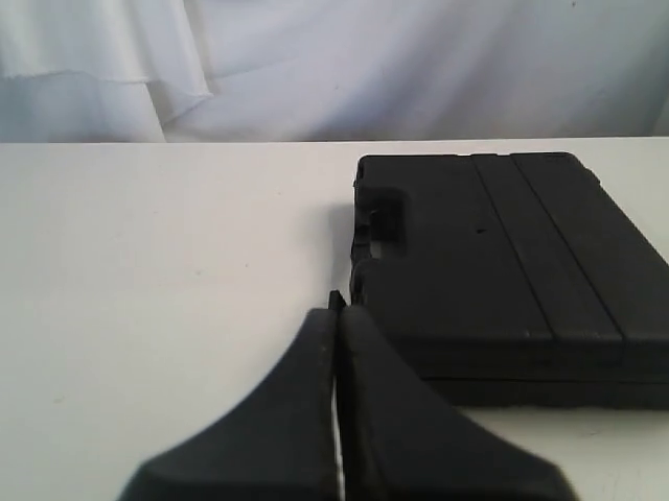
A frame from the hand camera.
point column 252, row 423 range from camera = 68 millimeters
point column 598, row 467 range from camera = 287 millimeters
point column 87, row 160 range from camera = 682 millimeters
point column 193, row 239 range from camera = 503 millimeters
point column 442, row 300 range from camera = 322 millimeters
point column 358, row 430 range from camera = 73 millimeters
